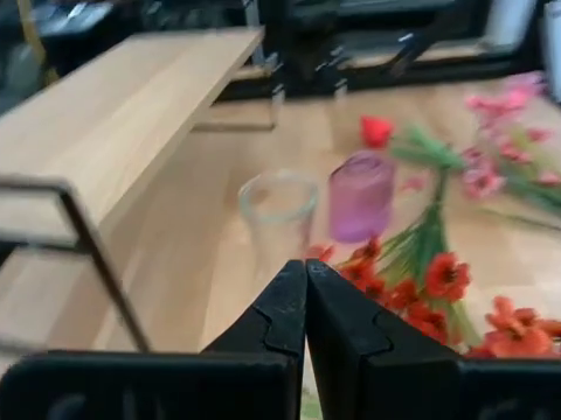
What's the depth of the surface at (66,27) in this frame? Answer in a sentence.
The z-distance from the camera to the surface at (66,27) is 152.9 centimetres.
How far is the surface at (185,302) from me, looking through this camera? Answer in a sentence.
In camera coordinates, the surface at (185,302) has a depth of 34.1 centimetres.
I need to know which of the surface at (459,88) and the surface at (455,369) is farther from the camera. Answer in a sentence.
Seen from the camera, of the surface at (459,88) and the surface at (455,369) the further one is the surface at (459,88).
